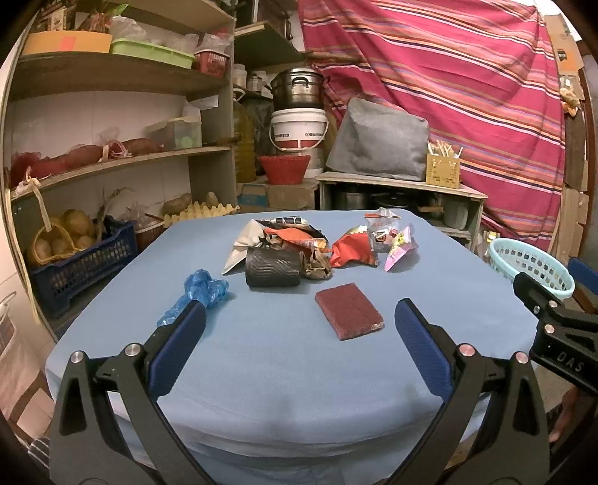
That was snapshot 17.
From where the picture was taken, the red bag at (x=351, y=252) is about 37 centimeters away.
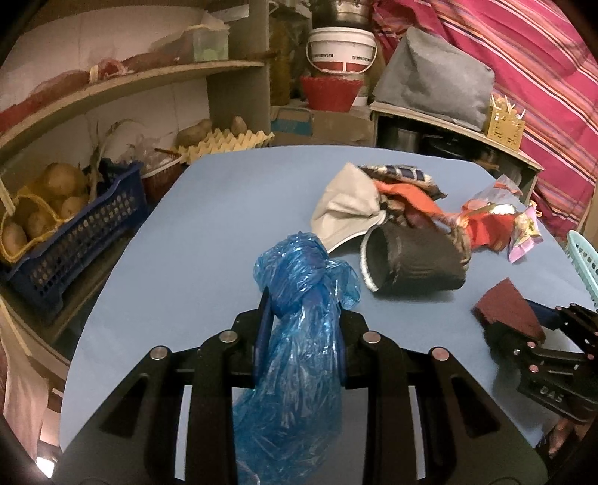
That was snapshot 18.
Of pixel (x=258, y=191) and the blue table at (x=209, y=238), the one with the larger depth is pixel (x=258, y=191).
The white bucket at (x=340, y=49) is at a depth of 70 centimeters.
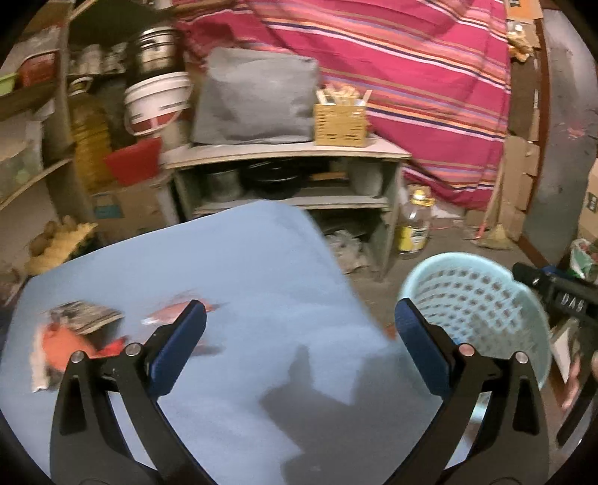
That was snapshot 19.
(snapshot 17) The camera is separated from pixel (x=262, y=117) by 119 centimeters.
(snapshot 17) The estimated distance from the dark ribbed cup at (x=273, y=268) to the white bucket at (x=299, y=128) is 97 centimeters.
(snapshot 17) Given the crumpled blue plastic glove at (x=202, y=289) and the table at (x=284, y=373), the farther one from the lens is the crumpled blue plastic glove.
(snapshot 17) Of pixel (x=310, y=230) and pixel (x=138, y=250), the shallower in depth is pixel (x=310, y=230).
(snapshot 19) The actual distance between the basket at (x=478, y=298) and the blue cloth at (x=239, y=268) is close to 39 centimeters.
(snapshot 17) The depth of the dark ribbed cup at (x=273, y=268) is 30 centimeters.
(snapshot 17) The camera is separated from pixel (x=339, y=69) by 108 centimeters.
